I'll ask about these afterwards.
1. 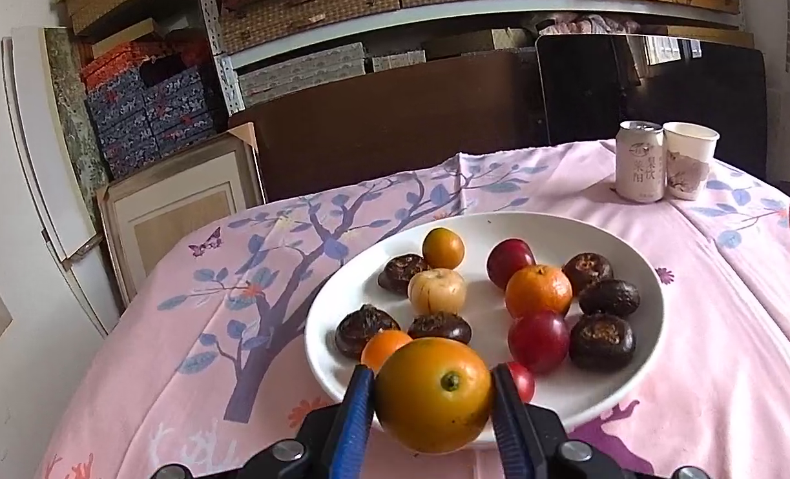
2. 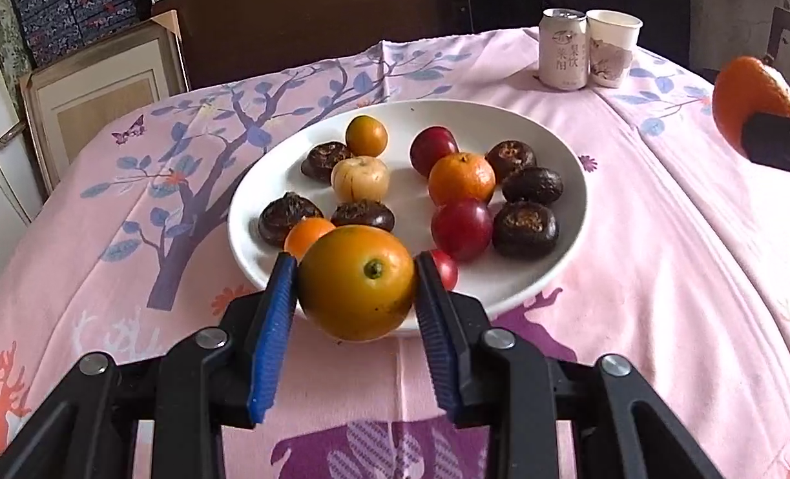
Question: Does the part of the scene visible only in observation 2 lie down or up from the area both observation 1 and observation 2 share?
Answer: Down

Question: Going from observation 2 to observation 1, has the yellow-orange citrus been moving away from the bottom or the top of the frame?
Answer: The top

